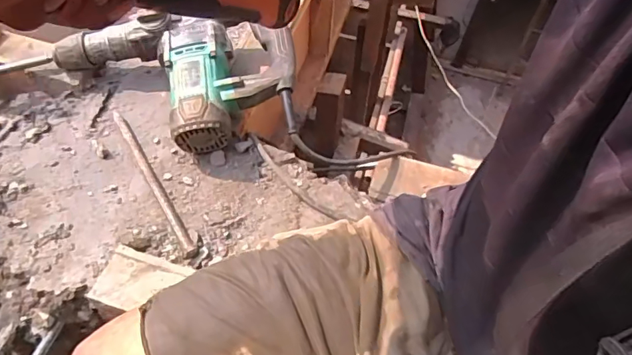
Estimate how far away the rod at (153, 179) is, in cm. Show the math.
Edge pixels: (117, 111), (193, 255)
True size ≈ 22.6 cm
Size in pixels = √((193 - 117)² + (255 - 111)²) = 163 px
Focal length ≈ 480 px
Depth = focal length × true size / size in pixels = 480 × 22.6 / 163 = 66.6 cm
